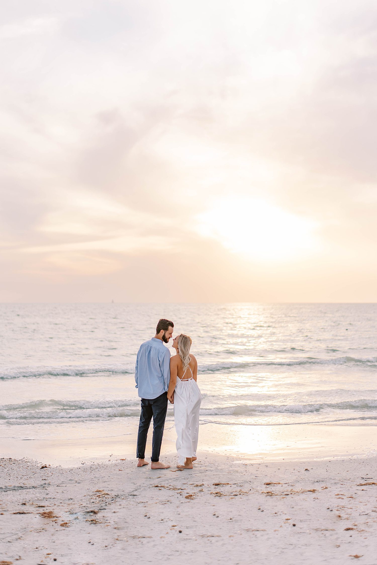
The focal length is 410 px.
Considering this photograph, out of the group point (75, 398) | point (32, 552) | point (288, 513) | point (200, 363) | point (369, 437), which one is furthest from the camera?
point (200, 363)

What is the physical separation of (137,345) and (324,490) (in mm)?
27318

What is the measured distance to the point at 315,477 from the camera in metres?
5.30

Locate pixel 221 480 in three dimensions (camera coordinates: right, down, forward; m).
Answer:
(0.41, 2.50, 5.16)

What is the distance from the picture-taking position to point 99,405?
11.8m

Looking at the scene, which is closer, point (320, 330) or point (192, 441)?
point (192, 441)

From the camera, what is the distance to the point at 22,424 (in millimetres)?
9422

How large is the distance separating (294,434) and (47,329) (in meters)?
40.1

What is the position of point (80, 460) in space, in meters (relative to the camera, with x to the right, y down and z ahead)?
(-1.70, 2.80, 6.45)

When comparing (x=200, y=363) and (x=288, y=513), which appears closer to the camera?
(x=288, y=513)

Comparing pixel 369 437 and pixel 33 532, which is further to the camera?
pixel 369 437

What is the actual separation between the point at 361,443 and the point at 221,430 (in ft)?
8.97

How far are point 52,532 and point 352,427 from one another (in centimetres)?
719

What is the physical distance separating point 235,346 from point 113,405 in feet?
64.8

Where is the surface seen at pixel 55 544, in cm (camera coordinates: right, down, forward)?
(-111, 220, 344)

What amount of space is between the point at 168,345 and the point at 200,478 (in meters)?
26.8

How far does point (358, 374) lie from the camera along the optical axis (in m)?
18.7

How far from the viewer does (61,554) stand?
3266 millimetres

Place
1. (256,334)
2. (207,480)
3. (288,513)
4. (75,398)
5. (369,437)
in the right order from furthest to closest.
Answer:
(256,334), (75,398), (369,437), (207,480), (288,513)

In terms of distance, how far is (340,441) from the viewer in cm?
757

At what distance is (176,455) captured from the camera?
21.3 ft

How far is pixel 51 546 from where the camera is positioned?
340 cm

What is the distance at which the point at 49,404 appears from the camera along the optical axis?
39.8 feet
